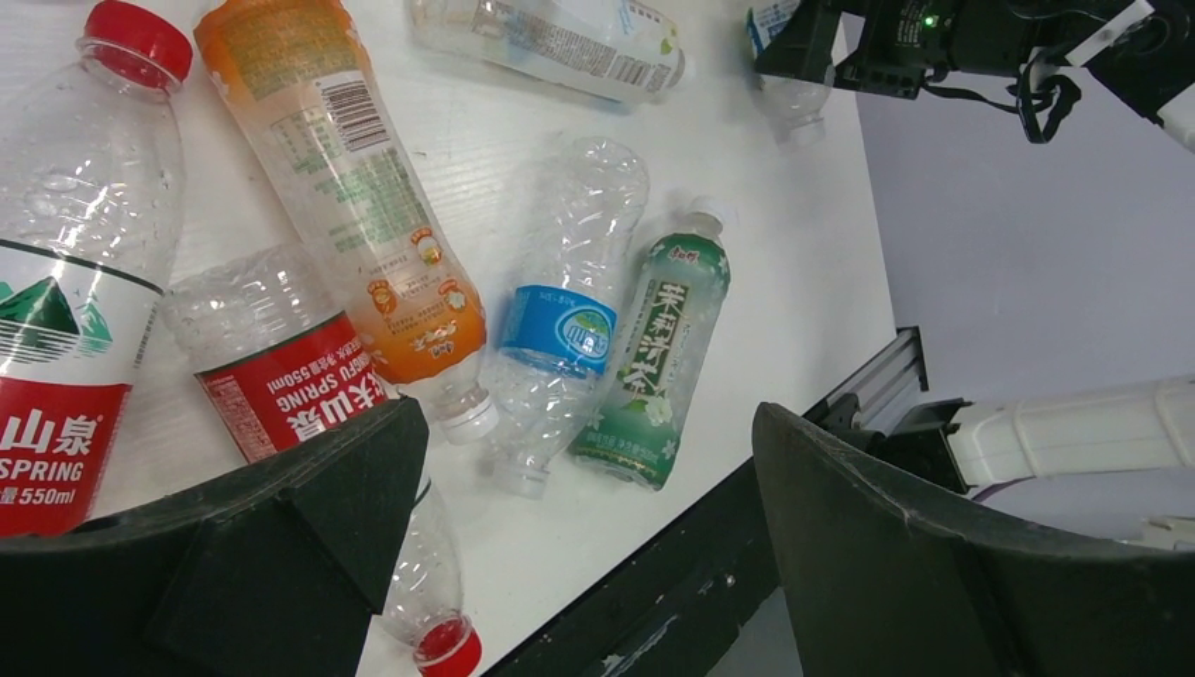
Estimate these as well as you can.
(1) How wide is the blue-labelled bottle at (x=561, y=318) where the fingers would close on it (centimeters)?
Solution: ~6.4 cm
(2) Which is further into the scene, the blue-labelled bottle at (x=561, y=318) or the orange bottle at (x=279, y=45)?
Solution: the blue-labelled bottle
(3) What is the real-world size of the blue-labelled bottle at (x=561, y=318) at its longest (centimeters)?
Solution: ~21.9 cm
